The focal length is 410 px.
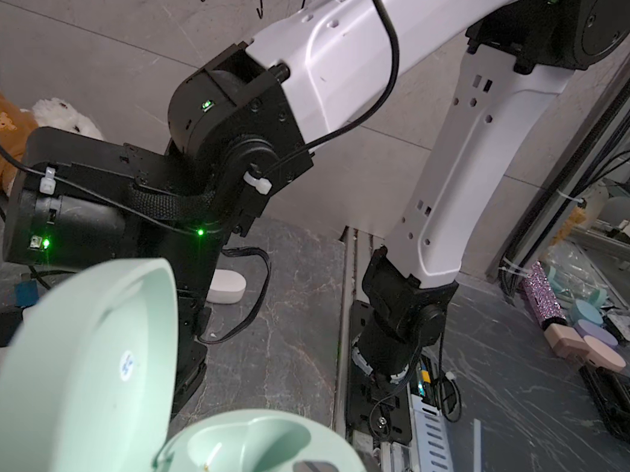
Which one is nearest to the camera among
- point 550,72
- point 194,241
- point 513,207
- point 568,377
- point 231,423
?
point 231,423

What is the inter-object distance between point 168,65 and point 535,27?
57.1 cm

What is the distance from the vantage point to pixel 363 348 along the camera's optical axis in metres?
0.489

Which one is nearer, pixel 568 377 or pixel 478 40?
pixel 478 40

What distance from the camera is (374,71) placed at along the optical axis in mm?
247

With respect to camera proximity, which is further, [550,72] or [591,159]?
[591,159]

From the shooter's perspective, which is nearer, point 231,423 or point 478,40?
point 231,423

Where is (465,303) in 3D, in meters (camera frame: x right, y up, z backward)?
(0.244, -0.105, -0.706)

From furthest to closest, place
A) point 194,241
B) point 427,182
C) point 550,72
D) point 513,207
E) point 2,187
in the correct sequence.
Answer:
point 513,207 → point 2,187 → point 427,182 → point 550,72 → point 194,241

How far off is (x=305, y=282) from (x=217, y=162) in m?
0.409

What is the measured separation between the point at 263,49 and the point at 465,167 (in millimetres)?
197

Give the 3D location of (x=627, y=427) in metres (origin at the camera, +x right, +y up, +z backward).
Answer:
(0.386, -0.226, -0.553)

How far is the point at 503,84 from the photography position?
317 mm

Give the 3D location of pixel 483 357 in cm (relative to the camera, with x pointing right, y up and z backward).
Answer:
(23.5, -16.2, -60.4)

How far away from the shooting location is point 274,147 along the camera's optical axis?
22.6cm

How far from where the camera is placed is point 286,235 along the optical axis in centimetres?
69.6

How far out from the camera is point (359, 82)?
0.243m

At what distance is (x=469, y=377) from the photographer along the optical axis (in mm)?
559

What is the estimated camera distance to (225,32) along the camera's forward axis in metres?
0.648

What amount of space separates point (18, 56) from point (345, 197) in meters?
0.645

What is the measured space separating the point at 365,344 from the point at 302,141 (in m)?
0.312

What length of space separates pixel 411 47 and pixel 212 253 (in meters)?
0.164

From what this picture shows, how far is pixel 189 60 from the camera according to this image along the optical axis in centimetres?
67.2
